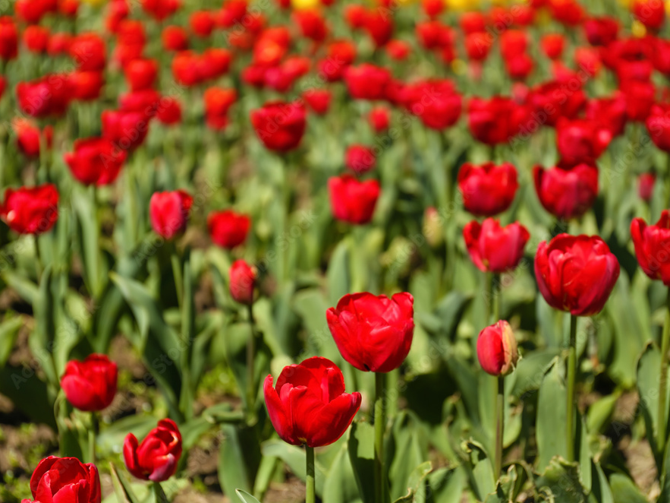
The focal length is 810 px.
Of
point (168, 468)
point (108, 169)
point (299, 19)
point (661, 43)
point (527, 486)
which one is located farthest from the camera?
point (299, 19)

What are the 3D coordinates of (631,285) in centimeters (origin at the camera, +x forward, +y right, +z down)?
(261, 95, 11)

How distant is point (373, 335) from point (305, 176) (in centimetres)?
353

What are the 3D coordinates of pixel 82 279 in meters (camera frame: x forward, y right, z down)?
(3.59, -1.11, 0.12)

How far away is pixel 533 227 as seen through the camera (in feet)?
9.36

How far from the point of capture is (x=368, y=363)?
1.42 metres

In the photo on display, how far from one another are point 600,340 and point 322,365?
59.6 inches

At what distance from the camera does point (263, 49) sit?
15.1ft

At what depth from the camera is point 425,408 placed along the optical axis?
239 centimetres

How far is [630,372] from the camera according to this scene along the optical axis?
2.65 meters

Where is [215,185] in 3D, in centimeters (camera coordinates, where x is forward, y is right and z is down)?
(406, -60, -33)

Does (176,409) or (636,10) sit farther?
(636,10)

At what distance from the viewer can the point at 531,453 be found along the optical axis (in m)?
2.20

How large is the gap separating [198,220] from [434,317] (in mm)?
1788

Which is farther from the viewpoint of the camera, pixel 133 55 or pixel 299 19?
pixel 299 19

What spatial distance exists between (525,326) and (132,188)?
1.56 metres

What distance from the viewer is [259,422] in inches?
87.9

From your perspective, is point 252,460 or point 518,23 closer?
point 252,460

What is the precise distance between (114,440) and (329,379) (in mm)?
1201

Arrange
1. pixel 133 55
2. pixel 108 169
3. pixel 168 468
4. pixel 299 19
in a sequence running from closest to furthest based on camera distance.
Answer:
1. pixel 168 468
2. pixel 108 169
3. pixel 133 55
4. pixel 299 19

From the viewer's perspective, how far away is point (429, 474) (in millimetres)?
1772

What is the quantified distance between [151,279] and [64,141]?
2.15 meters

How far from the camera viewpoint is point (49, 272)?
93.0 inches
